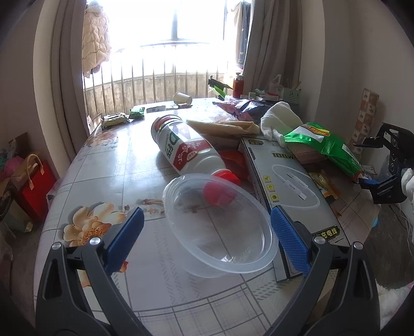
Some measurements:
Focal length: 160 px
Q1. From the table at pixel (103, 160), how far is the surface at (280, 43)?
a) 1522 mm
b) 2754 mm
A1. a) 1522 mm

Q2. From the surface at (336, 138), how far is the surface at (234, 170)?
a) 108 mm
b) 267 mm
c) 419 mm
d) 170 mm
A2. d) 170 mm

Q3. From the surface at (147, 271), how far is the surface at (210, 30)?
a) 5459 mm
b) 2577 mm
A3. b) 2577 mm

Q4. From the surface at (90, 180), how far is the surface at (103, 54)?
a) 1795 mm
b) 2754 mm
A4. a) 1795 mm

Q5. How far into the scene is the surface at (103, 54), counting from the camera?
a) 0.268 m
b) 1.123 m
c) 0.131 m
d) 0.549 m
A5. b) 1.123 m

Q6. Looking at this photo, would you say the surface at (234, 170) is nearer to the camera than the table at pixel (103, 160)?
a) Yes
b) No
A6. a) Yes

